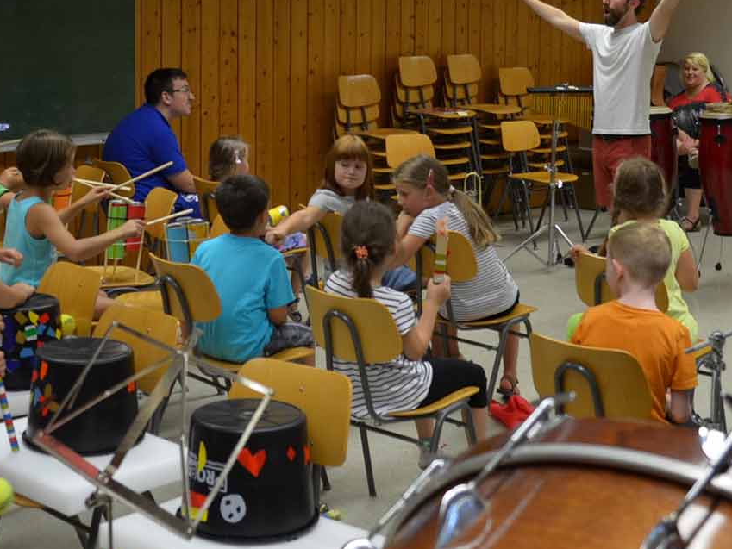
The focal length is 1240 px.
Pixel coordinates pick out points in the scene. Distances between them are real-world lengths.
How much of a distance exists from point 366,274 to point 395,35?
556cm

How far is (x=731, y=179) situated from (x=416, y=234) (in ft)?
11.0

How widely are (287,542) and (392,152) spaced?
18.7 ft

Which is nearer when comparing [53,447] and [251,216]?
[53,447]

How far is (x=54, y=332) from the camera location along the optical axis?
3544mm

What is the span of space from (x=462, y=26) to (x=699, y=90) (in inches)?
72.8

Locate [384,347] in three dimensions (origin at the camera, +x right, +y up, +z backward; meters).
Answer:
(0.05, -0.21, -3.61)

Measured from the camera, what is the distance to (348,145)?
5.28 meters

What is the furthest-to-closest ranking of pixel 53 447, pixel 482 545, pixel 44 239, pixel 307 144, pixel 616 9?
pixel 307 144, pixel 616 9, pixel 44 239, pixel 53 447, pixel 482 545

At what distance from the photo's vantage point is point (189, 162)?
26.1ft

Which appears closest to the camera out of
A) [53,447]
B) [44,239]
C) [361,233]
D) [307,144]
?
[53,447]

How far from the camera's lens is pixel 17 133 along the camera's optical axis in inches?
274

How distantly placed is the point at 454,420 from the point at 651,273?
1.45 metres

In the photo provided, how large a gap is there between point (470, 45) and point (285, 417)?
7480 millimetres

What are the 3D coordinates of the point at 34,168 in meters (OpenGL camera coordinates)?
(-1.23, 0.39, -4.53)

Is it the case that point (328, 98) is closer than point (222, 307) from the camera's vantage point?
No

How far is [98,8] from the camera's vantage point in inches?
286

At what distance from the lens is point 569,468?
1.18 metres

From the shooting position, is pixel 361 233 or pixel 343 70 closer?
pixel 361 233

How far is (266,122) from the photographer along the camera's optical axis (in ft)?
27.3

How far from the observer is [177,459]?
274cm

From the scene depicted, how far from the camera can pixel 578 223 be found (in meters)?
9.45

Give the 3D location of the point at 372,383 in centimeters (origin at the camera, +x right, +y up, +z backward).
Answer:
(2, -33, -375)
